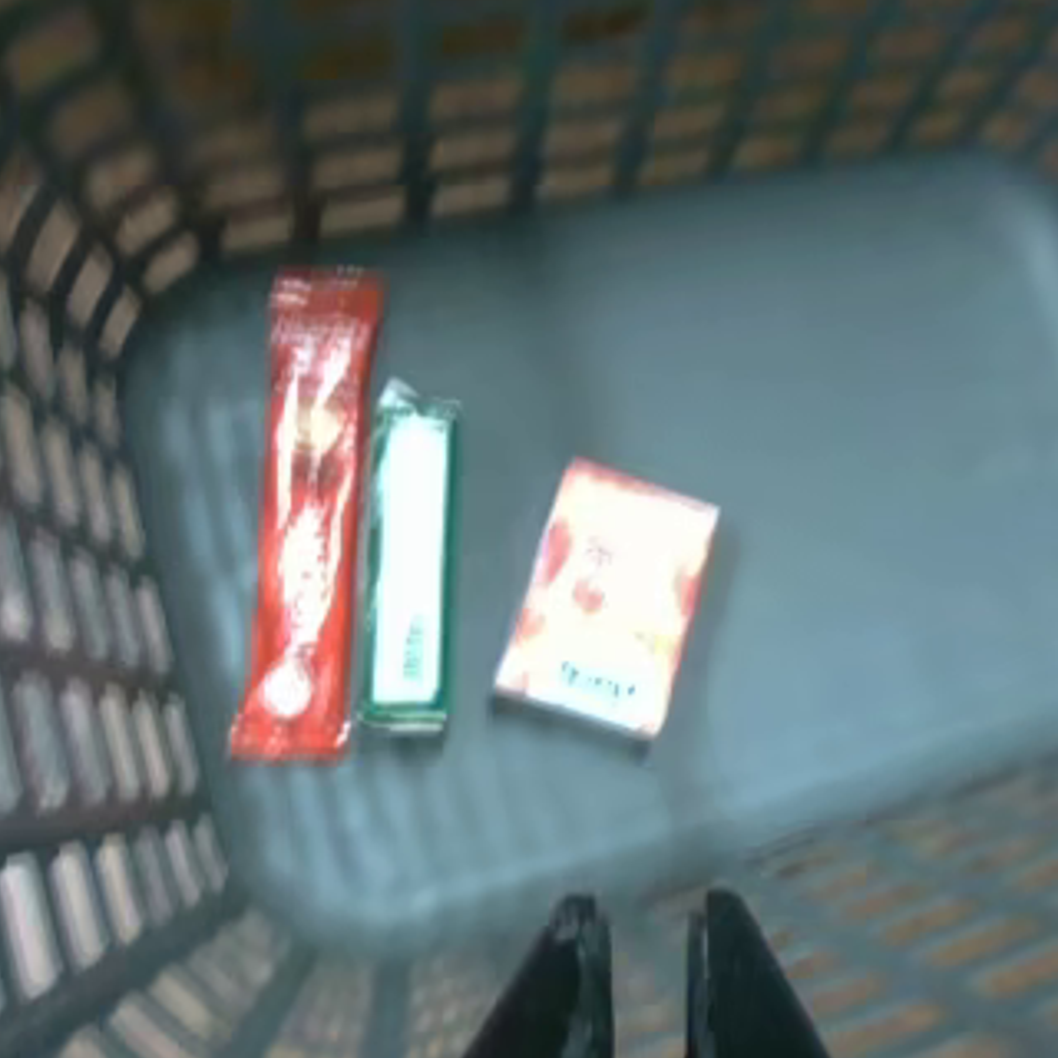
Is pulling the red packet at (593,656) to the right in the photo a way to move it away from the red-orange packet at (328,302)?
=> yes
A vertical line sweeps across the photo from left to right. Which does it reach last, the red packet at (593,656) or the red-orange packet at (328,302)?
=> the red packet
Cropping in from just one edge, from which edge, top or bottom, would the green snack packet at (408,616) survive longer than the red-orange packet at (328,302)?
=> top
